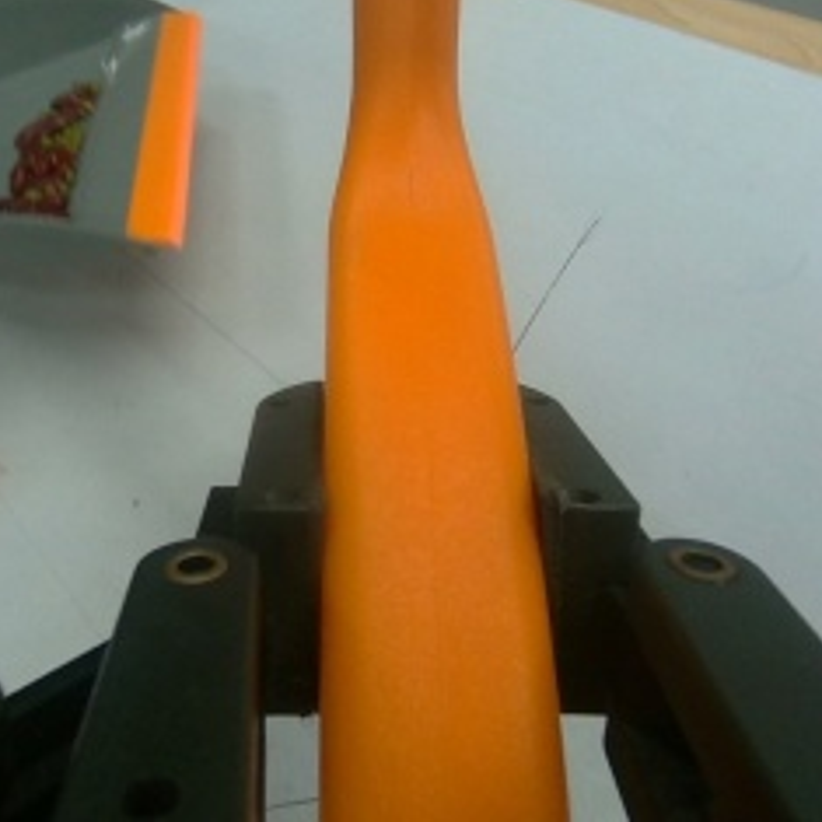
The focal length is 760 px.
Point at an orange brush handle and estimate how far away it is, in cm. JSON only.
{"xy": [442, 743], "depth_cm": 6.8}
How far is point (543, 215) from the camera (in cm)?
30.2
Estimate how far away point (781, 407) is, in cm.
23.4
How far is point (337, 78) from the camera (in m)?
0.38
